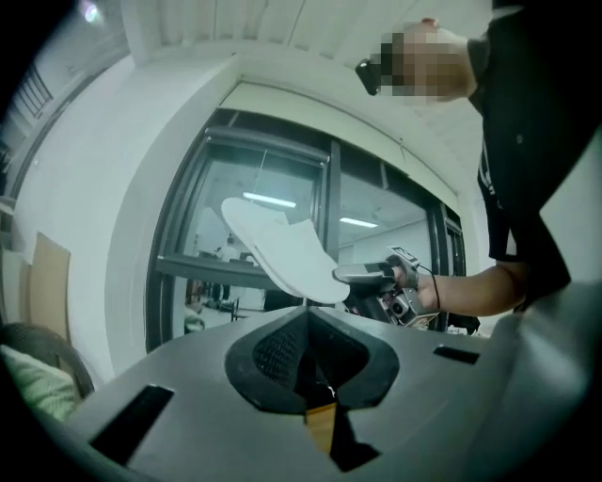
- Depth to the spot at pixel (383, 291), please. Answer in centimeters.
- Approx. 21.0 cm
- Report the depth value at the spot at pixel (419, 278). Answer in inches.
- Approx. 7.9 in
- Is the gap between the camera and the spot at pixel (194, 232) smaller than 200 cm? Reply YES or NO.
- YES
